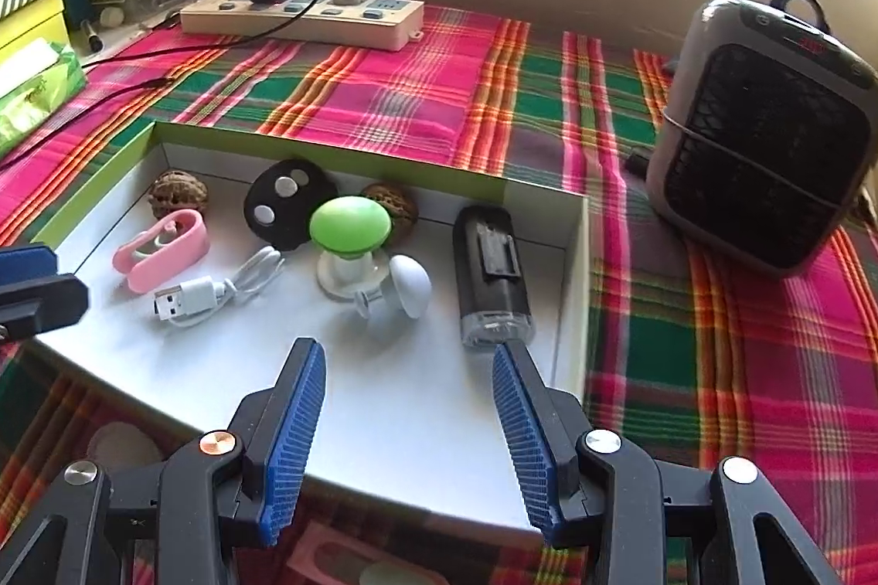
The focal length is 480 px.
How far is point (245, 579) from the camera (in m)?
0.121
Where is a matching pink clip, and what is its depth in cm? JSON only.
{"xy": [157, 255], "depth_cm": 19.7}
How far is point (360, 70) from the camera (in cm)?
36.1
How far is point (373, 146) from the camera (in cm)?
28.6
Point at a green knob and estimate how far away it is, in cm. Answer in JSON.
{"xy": [350, 224], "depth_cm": 19.3}
